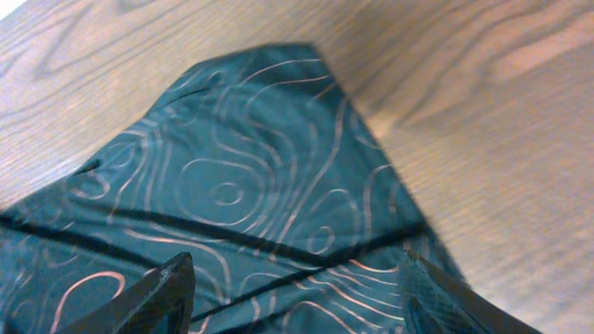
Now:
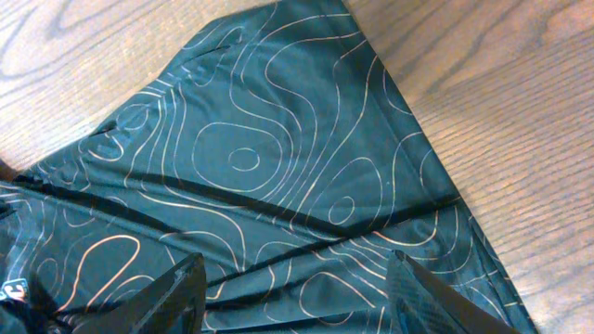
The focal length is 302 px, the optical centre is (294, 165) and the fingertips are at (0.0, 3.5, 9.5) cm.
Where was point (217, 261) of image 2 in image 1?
[202, 295]
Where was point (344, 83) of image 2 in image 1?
[318, 121]
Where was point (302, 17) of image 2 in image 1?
[277, 62]
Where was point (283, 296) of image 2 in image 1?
[268, 327]
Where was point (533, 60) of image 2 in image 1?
[482, 100]
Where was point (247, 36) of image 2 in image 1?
[228, 79]
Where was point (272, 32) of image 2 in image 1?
[251, 75]
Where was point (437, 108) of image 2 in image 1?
[403, 142]
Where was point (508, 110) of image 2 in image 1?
[465, 144]
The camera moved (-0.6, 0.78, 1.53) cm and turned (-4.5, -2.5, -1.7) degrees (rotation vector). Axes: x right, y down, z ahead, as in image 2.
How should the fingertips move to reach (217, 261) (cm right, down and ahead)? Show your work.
In image 1: (202, 295)
Lens distortion: small
With the camera's turn undone = (202, 295) rotated by (4.5, 2.5, 1.7) degrees = (215, 264)
Shift in y = 264 - 261 = 3 px, too small to triangulate
Estimated depth ≈ 27.2 cm
Right of the camera = (x - centre x) × depth / focal length = (217 - 294) × 27.2 / 302 = -6.9 cm
Down from the camera = (y - centre y) × depth / focal length = (261 - 165) × 27.2 / 302 = 8.6 cm
From the fingertips = (right, down, depth) - fingertips = (-6.9, 8.6, 27.2) - (0.0, 3.5, 9.5) = (-6.9, 5.1, 17.7) cm
Is that point where the fingertips would close? no
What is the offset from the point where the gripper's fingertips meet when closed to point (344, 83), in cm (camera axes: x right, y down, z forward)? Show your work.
In image 1: (318, 121)
Lens distortion: small
With the camera's turn undone = (318, 121) rotated by (4.5, 2.5, 1.7) degrees = (333, 97)
Shift in y = 97 - 83 = 14 px
Pixels from centre = 97 - 165 = -68 px
Depth = (focal length × move down - pixels from centre × move ahead) / shift = (302 × 0.78 - (-68) × 1.53) / 14 = (235.56 - (-104.04)) / 14 = 339.6 / 14 = 24.3 cm
Right of the camera = (x - centre x) × depth / focal length = (344 - 294) × 24.3 / 302 = 4.0 cm
Down from the camera = (y - centre y) × depth / focal length = (83 - 165) × 24.3 / 302 = -6.6 cm
From the fingertips = (right, down, depth) - fingertips = (4.0, -6.6, 24.3) - (0.0, 3.5, 9.5) = (4.0, -10.1, 14.8) cm
Is that point where the fingertips would close? no
